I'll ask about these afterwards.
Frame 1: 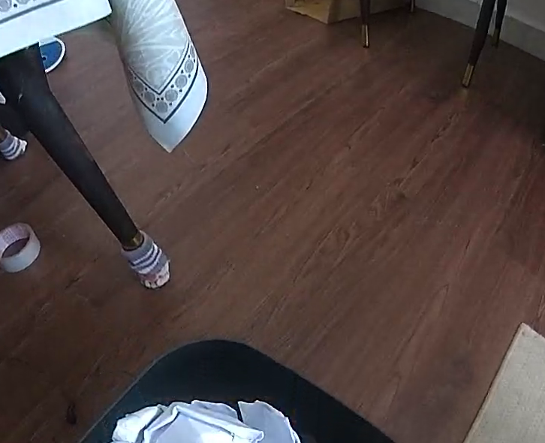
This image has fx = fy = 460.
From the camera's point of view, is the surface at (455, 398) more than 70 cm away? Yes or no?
no
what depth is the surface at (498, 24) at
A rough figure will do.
approximately 126 cm
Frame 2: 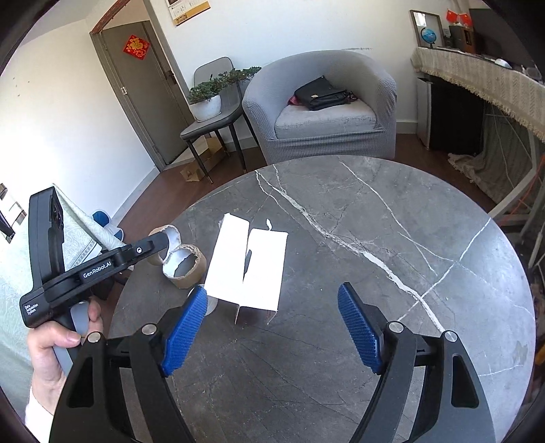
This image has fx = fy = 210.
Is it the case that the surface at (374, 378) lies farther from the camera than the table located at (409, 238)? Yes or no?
no
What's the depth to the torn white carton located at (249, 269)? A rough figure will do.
approximately 15 cm
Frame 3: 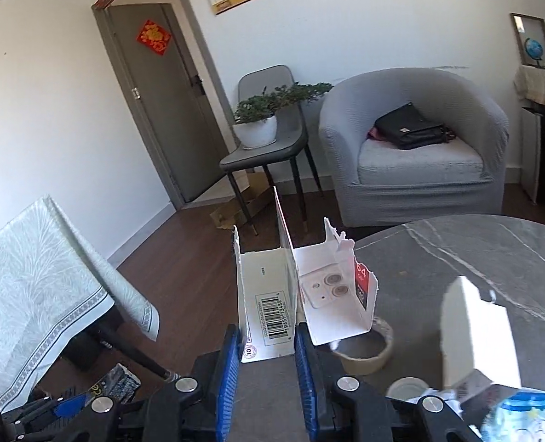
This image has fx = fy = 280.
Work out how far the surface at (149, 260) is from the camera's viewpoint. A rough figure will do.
approximately 172 cm
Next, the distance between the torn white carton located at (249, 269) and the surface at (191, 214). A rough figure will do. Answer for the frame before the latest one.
approximately 19 cm
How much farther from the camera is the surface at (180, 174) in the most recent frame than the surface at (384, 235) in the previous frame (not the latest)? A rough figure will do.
219 cm
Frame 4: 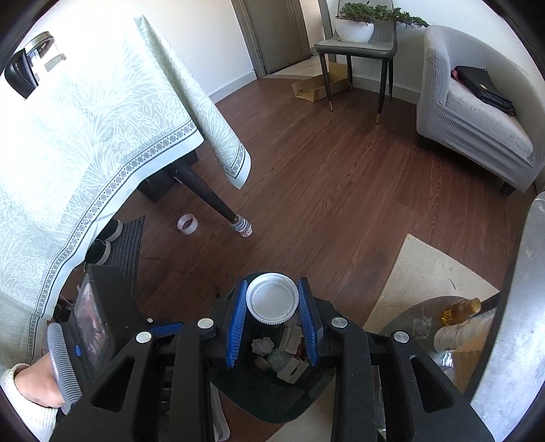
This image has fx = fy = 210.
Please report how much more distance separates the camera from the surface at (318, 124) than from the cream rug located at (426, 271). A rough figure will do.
approximately 49 cm
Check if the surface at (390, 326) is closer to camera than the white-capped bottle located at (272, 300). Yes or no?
no
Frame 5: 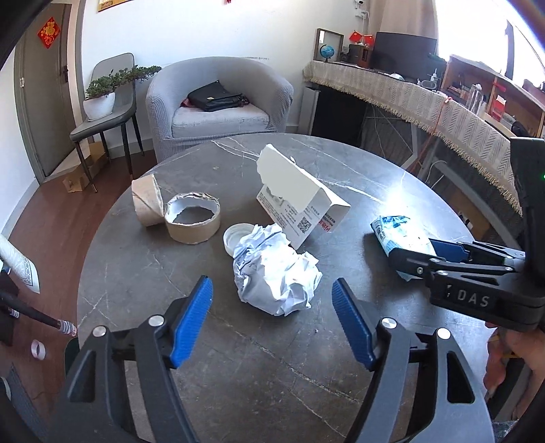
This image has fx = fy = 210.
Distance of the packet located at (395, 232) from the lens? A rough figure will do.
approximately 17 cm
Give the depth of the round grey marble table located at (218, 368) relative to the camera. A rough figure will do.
approximately 10 cm
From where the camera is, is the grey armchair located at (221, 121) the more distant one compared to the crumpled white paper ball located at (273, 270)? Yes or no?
yes
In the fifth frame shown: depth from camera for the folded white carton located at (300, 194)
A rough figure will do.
approximately 14 cm
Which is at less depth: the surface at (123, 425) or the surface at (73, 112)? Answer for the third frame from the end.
the surface at (123, 425)
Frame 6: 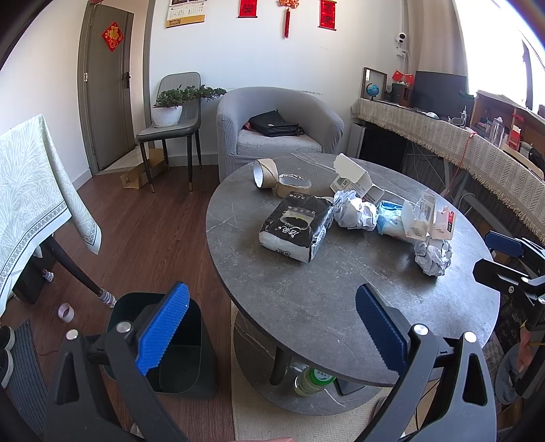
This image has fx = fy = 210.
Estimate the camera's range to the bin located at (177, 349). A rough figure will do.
approximately 53 cm
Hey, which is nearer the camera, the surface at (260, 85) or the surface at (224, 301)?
the surface at (224, 301)
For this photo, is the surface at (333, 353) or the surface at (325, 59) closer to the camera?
the surface at (333, 353)
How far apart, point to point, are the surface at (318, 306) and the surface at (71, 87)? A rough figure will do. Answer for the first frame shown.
approximately 90 cm
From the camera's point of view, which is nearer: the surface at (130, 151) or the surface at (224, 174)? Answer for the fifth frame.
the surface at (224, 174)
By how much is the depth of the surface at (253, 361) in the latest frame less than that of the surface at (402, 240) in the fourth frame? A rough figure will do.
16 cm
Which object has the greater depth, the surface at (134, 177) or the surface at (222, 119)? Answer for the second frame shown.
the surface at (134, 177)
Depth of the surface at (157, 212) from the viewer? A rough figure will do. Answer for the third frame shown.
approximately 220 cm
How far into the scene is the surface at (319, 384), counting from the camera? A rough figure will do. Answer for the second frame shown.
approximately 11 cm
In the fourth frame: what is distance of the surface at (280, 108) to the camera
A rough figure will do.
approximately 119 cm
